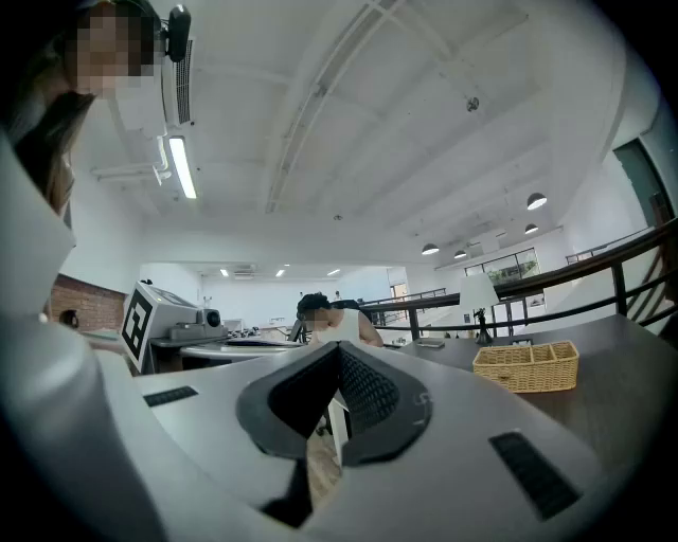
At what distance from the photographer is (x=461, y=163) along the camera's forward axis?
2.647m

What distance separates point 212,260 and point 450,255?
773.5cm

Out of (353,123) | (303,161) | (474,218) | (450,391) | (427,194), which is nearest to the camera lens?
(450,391)

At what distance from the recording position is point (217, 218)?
9.858 ft

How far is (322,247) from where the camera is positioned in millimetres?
3954

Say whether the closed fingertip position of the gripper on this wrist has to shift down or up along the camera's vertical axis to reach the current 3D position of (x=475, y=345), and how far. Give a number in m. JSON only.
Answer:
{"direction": "down", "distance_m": 0.336}

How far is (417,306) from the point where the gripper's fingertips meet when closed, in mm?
1229

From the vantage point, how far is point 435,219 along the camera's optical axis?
15.050 feet

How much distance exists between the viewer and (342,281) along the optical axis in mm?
5973

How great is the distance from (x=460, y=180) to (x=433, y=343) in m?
4.170

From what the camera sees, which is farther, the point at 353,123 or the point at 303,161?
the point at 303,161

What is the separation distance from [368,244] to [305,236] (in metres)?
1.790

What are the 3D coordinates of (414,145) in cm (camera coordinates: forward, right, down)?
(237.4, 133.3, -223.1)

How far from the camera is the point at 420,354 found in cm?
72.7

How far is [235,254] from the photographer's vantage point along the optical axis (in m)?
3.103

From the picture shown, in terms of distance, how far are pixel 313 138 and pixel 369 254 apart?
3.176m

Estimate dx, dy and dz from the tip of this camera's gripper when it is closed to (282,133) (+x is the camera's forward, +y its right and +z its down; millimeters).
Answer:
(1638, -799, -1875)

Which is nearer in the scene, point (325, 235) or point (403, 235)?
point (325, 235)

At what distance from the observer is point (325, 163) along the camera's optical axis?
2629mm

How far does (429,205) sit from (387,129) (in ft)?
8.522

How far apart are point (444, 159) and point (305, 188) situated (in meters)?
2.983

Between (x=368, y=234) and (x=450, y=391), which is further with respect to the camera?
(x=368, y=234)

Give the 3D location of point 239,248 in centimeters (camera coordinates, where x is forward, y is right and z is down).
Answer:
(315.6, -221.2, -42.4)

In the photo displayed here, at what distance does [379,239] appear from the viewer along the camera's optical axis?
472.7 cm

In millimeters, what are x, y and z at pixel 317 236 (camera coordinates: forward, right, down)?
(3938, -605, -775)

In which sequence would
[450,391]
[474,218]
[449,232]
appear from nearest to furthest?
[450,391] → [474,218] → [449,232]

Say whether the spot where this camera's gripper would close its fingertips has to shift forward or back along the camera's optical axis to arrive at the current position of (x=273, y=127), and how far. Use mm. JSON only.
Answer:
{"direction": "forward", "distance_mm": 1535}
